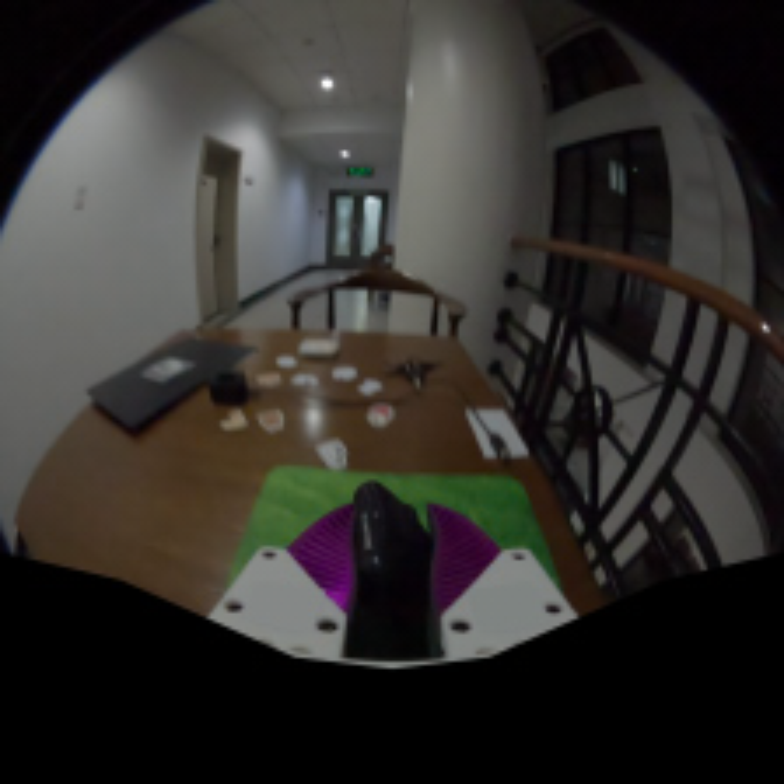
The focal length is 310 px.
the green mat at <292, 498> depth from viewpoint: 260 millimetres
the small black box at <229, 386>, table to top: 30 millimetres
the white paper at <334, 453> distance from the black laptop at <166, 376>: 347 millimetres
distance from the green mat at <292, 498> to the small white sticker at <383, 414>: 174 millimetres
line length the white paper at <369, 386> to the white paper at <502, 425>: 203 millimetres
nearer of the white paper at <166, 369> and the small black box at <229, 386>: the small black box
